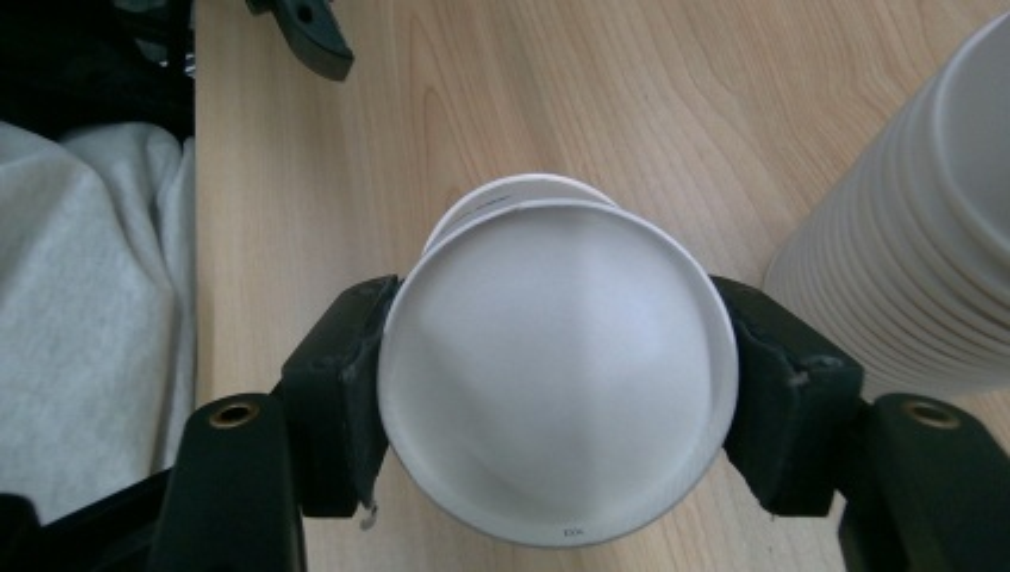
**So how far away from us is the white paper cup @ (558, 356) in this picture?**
The camera is separated from the white paper cup @ (558, 356) by 7.5cm.

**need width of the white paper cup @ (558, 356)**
For the white paper cup @ (558, 356), the width is 5.0cm.

